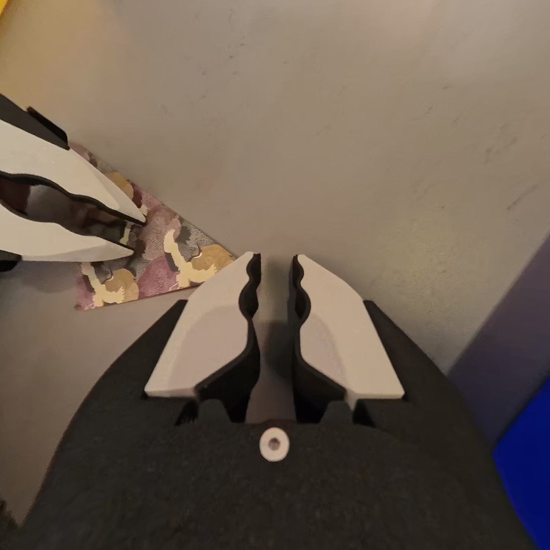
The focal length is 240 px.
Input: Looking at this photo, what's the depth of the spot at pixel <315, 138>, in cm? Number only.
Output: 15.4
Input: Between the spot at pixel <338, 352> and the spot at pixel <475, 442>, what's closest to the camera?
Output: spot at pixel <475, 442>
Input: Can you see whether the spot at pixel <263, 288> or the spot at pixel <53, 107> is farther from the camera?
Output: spot at pixel <53, 107>
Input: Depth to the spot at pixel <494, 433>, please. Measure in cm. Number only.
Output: 10.9
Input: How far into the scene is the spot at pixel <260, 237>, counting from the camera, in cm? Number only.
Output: 15.7
